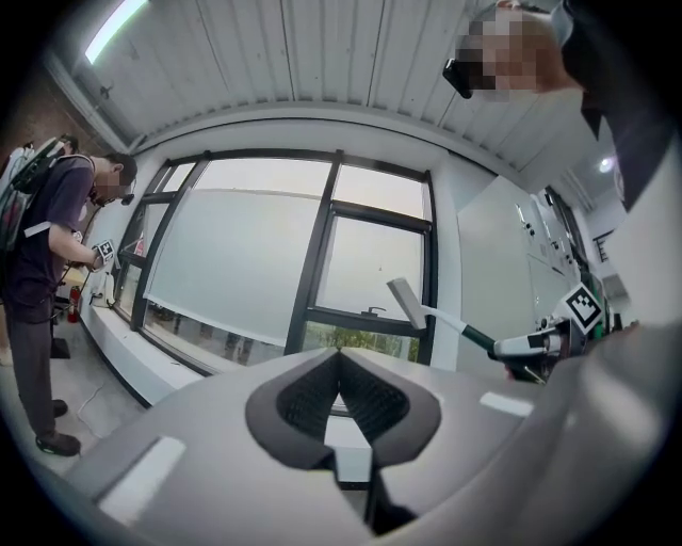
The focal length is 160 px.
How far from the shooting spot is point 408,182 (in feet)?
4.738

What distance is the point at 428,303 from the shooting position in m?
1.060

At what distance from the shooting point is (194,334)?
3.353 feet

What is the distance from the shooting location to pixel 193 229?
3.798 ft

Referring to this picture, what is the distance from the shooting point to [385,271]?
118.8cm

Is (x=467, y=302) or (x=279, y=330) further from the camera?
(x=279, y=330)

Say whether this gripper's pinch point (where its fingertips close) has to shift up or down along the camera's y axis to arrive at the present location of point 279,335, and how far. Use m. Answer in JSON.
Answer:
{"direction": "down", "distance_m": 0.362}

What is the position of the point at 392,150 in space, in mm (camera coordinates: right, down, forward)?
(496, -1162, 1263)

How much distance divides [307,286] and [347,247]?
43.5cm

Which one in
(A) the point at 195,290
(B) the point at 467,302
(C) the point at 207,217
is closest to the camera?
(B) the point at 467,302

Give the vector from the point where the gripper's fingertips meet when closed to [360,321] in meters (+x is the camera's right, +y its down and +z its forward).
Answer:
(0.128, 0.260, 0.919)

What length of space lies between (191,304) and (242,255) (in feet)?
1.959

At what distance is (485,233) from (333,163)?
4.256 ft

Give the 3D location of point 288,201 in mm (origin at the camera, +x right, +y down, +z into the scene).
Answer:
(-441, -622, 1270)

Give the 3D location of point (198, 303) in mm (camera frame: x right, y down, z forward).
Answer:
(-1108, 232, 1015)

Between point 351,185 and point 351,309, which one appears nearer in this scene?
point 351,309

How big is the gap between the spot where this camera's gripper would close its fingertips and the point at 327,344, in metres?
1.038

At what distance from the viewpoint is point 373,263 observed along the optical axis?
1196 millimetres

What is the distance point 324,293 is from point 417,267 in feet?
2.489

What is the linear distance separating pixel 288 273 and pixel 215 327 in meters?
0.738

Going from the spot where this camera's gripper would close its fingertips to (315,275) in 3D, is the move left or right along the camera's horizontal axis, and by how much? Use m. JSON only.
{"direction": "left", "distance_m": 0.167}

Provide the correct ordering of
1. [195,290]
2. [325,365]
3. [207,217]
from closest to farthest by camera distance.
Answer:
[325,365]
[195,290]
[207,217]

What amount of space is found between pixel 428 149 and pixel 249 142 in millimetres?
1796

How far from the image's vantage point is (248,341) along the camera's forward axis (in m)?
1.039

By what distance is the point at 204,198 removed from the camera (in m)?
1.245

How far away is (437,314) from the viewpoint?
26.6 centimetres

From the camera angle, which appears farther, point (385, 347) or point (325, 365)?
point (385, 347)
